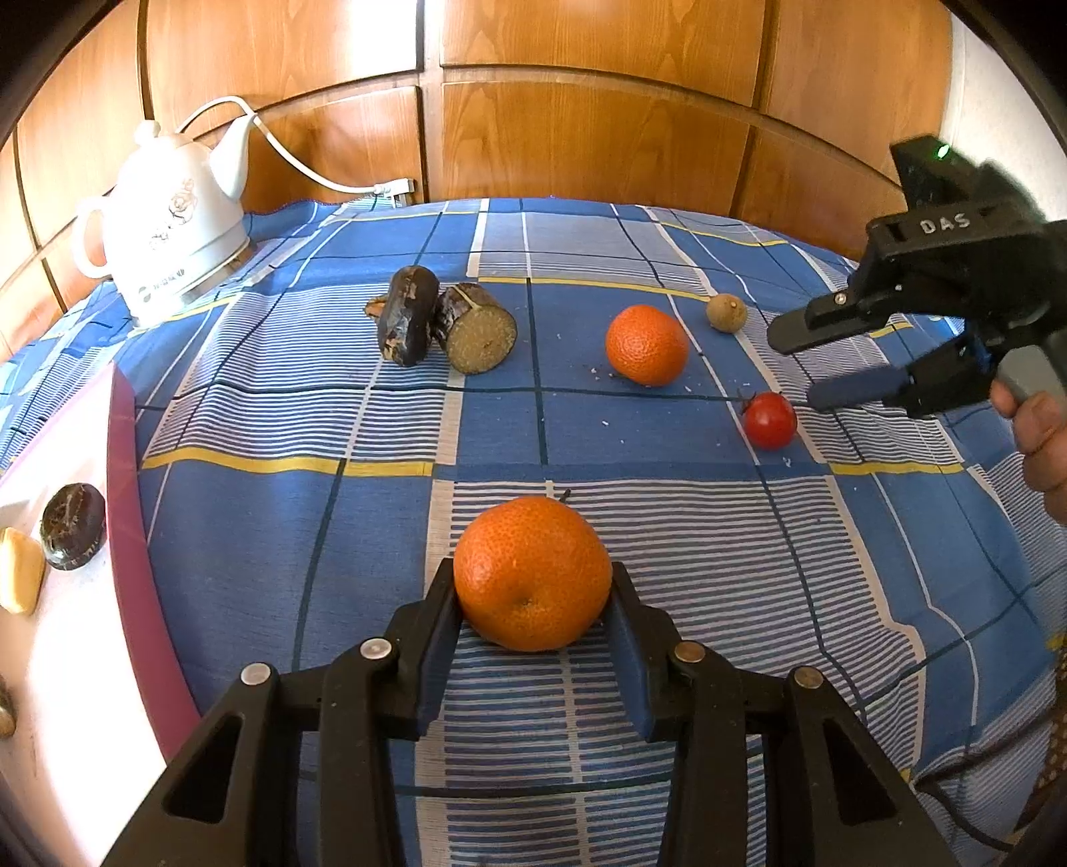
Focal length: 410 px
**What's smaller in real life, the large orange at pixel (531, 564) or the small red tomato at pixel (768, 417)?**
the small red tomato

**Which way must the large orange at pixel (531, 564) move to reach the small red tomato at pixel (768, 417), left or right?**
right

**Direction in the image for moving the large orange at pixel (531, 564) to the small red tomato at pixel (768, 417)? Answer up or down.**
up

